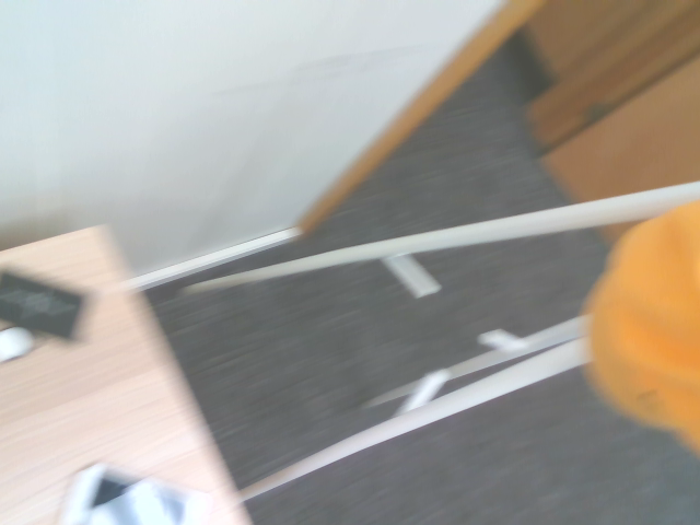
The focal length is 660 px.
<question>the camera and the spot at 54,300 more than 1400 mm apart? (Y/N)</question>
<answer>N</answer>
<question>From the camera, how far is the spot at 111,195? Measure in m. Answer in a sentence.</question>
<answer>The spot at 111,195 lies at roughly 0.963 m from the camera.</answer>
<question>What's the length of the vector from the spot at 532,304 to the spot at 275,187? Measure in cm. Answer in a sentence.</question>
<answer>Measured in 3D, the distance from the spot at 532,304 to the spot at 275,187 is 102.7 cm.</answer>
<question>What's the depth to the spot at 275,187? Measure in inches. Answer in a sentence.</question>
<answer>The estimated depth of the spot at 275,187 from the camera is 50.4 in.</answer>
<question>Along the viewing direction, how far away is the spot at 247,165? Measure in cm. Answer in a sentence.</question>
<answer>From the lens, the spot at 247,165 is about 109.9 cm away.</answer>
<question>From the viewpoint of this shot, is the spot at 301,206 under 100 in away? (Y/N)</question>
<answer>Y</answer>
